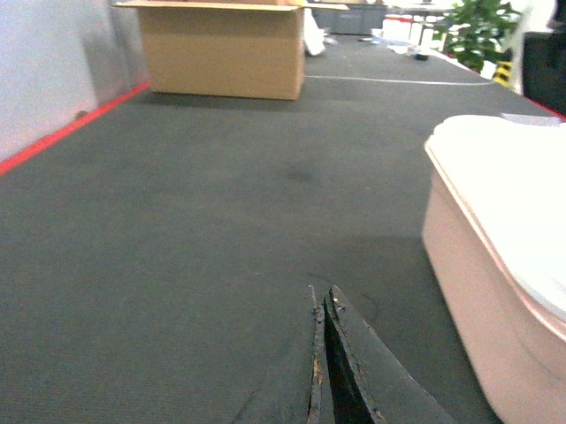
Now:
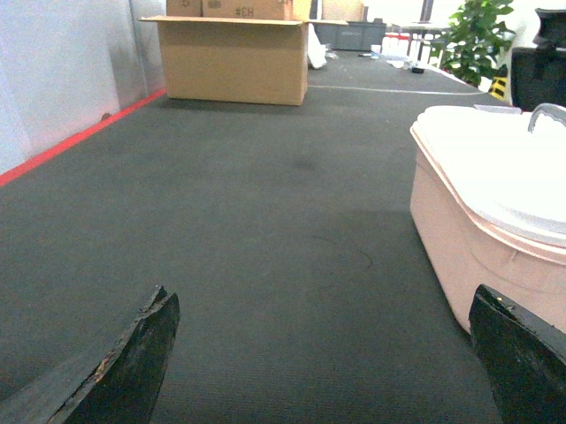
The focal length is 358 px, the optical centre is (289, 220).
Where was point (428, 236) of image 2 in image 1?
[447, 281]
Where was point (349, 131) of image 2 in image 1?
[350, 130]
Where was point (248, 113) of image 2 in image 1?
[239, 110]
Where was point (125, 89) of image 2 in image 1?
[102, 83]
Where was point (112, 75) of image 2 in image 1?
[87, 68]
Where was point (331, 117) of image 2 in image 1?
[329, 114]
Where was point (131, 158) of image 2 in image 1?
[102, 168]
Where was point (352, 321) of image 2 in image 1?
hidden
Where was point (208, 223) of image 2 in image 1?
[184, 257]
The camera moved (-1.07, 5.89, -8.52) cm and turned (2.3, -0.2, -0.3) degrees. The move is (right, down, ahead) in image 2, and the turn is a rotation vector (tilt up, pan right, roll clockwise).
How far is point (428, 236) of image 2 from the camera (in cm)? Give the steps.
Match in image 1: (447, 281)
Lens distortion: small
Without the rotation = (447, 281) rotated by (-2.3, 0.2, 0.3) degrees = (449, 297)
Parallax in y = 297 - 236 = 61 px
Pixels from centre = 297 - 220 = 77 px
Depth = (focal length * move down - pixels from centre * move ahead) / parallax = (358 * 5.89 - 77 * (-8.52)) / 61 = (2108.62 - (-656.04)) / 61 = 2764.66 / 61 = 45.3 cm
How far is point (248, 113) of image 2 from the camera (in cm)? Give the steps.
Match in image 1: (239, 110)
Lens distortion: small
Without the rotation = (239, 110) rotated by (-2.3, 0.2, 0.3) degrees = (241, 125)
Parallax in y = 125 - 113 = 12 px
Pixels from centre = 125 - 220 = -95 px
Depth = (focal length * move down - pixels from centre * move ahead) / parallax = (358 * 5.89 - (-95) * (-8.52)) / 12 = (2108.62 - 809.4) / 12 = 1299.22 / 12 = 108.3 cm
